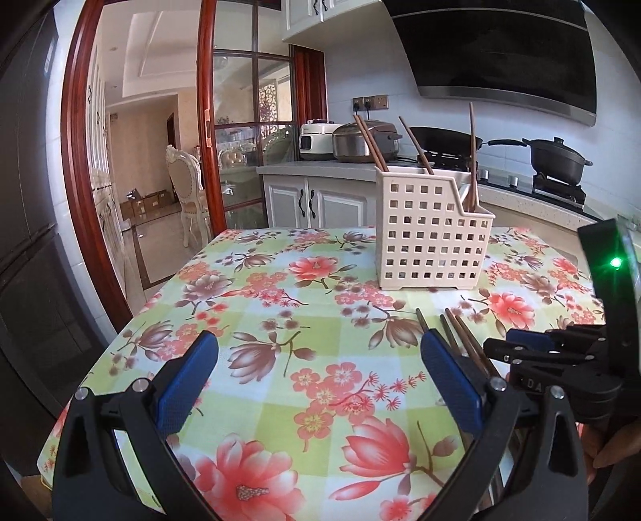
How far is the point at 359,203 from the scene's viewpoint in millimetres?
898

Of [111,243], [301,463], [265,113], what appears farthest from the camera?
[111,243]

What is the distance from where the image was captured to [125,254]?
2408mm

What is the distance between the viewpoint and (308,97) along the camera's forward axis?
1435 mm

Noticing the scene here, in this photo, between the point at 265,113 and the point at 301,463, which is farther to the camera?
the point at 265,113

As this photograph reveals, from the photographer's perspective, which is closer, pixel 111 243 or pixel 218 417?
pixel 218 417

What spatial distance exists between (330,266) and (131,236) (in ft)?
13.422

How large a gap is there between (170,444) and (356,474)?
0.466 ft

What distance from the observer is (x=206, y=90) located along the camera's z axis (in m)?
0.984

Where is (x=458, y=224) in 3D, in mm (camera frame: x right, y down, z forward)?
(164, -46, 257)

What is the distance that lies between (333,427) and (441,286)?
0.775ft

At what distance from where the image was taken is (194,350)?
0.088 meters

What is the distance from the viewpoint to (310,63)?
1.320 meters

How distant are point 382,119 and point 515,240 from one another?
1.117 m

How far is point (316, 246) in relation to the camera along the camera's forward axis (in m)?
0.445

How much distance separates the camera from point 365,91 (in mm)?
1228

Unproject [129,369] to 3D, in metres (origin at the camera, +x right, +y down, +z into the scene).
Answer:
(-0.206, 0.115, 0.191)
